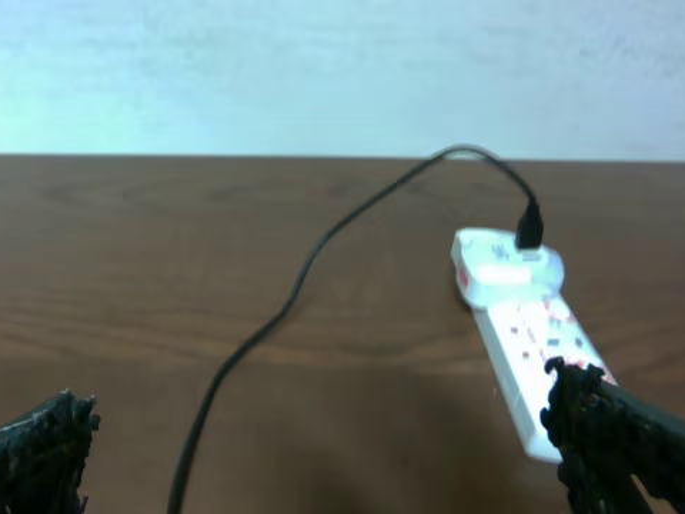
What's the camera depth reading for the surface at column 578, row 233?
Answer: 476 mm
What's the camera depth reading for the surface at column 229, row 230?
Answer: 458 mm
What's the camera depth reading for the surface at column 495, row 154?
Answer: 608 mm
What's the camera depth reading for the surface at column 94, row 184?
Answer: 528 mm
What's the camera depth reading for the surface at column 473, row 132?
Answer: 590 mm
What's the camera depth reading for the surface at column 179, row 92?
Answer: 550 mm
